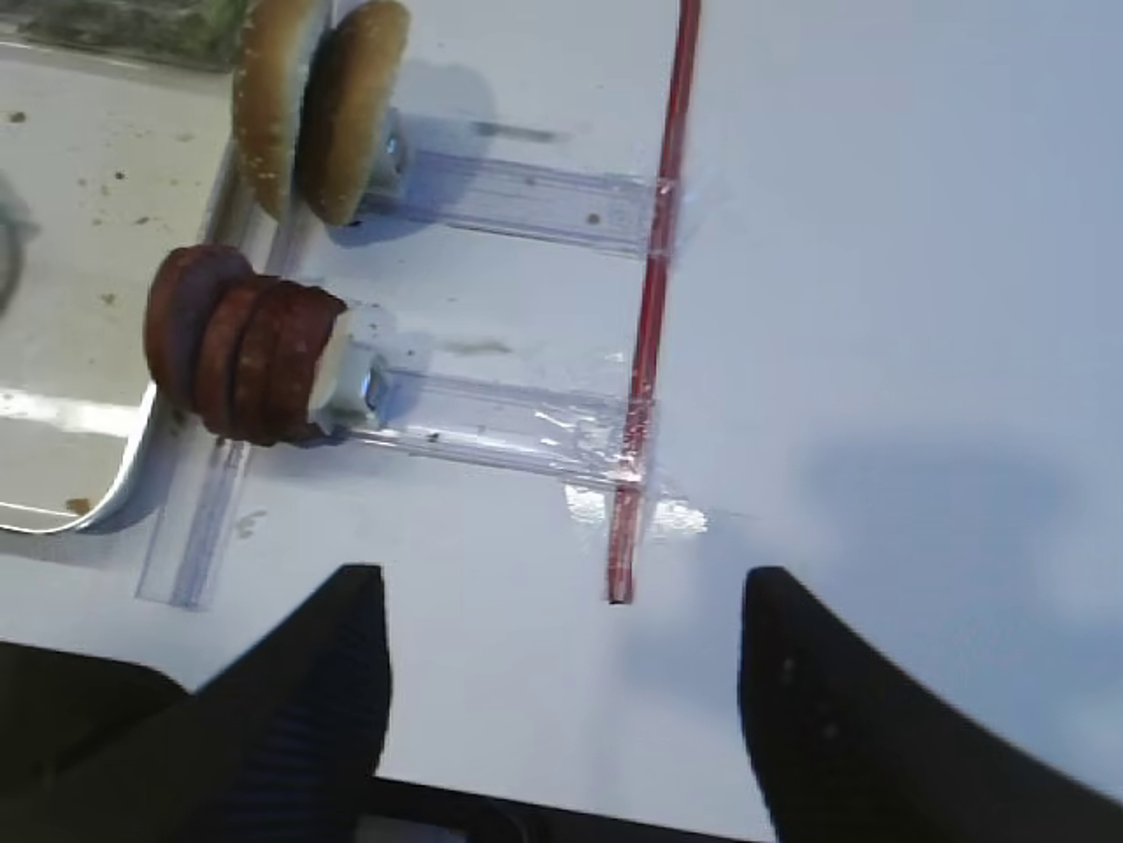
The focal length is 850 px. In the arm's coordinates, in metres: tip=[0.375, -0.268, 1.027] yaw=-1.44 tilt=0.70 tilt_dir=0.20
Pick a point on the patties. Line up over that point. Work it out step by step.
Patties: at (246, 343)
Going straight down, the gripper lands at: (593, 659)
Error right in the picture ≈ -0.123 m
Error up in the picture ≈ 0.108 m
Picture right, in the arm's axes = (cos(yaw), sin(yaw)) = (cos(-1.44), sin(-1.44)) = (0.130, -0.991)
Picture up, in the arm's axes = (-sin(yaw), cos(yaw)) = (0.991, 0.130)
Move = error right × picture right + error up × picture up = -0.123 × (0.130, -0.991) + 0.108 × (0.991, 0.130) = (0.091, 0.136) m
New position = tip + move = (0.375, -0.268) + (0.091, 0.136) = (0.466, -0.132) m
Distance to move = √(0.091² + 0.136²) = 0.164 m
Lined up already (within 0.02 m)? 0.164 ≥ 0.02, so no
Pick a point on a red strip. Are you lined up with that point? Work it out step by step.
Red strip: at (650, 299)
Going straight down, the gripper lands at: (593, 659)
Error right in the picture ≈ 0.027 m
Error up in the picture ≈ 0.155 m
Picture right, in the arm's axes = (cos(yaw), sin(yaw)) = (cos(-1.44), sin(-1.44)) = (0.130, -0.991)
Picture up, in the arm's axes = (-sin(yaw), cos(yaw)) = (0.991, 0.130)
Move = error right × picture right + error up × picture up = 0.027 × (0.130, -0.991) + 0.155 × (0.991, 0.130) = (0.157, -0.007) m
New position = tip + move = (0.375, -0.268) + (0.157, -0.007) = (0.532, -0.275) m
Distance to move = √(0.157² + (-0.007)²) = 0.157 m
Lined up (within 0.02 m)? 0.157 ≥ 0.02, so no
